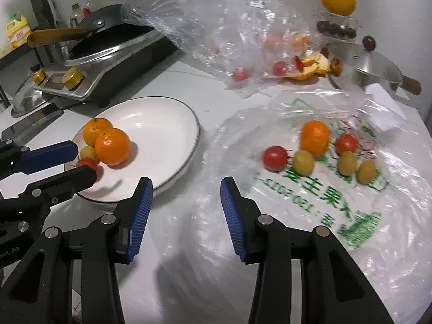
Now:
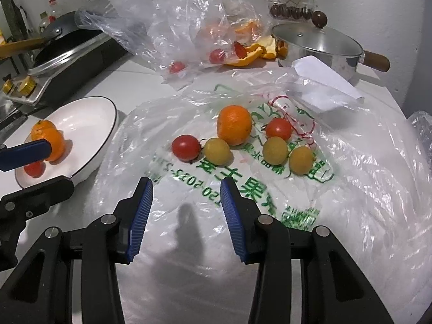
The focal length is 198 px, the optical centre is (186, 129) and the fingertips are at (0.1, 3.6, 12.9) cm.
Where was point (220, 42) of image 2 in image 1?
[282, 55]
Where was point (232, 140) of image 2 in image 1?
[315, 152]
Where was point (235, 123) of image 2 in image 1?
[320, 137]
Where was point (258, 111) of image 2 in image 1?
[330, 127]
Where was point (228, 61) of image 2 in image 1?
[290, 74]
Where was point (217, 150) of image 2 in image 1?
[307, 162]
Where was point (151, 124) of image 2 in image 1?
[241, 133]
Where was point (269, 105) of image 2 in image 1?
[341, 122]
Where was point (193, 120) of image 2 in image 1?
[275, 132]
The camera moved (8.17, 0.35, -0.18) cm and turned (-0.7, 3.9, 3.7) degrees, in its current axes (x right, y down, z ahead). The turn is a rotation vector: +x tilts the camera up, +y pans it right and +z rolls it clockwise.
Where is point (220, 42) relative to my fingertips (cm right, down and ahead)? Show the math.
Same point in image 1: (282, 55)
Lens distortion: too large to triangulate
Depth by eye ≈ 30.5 cm
Right of the camera ≈ 5.8 cm
Down from the camera ≈ -14.6 cm
Offset = (right, down, depth) - fingertips = (5.8, -14.6, 30.5) - (0.1, 3.6, 12.9) = (5.7, -18.2, 17.6) cm
Would the fingertips close on that exact spot? no
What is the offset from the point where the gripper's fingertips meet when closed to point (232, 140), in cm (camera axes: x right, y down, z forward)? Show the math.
Same point in image 1: (315, 152)
Lens distortion: too large to triangulate
Depth by eye ≈ 18.7 cm
Right of the camera ≈ 4.5 cm
Down from the camera ≈ 1.0 cm
Offset = (right, down, depth) - fingertips = (4.5, 1.0, 18.7) - (0.1, 3.6, 12.9) = (4.4, -2.6, 5.8) cm
Would the fingertips close on that exact spot? no
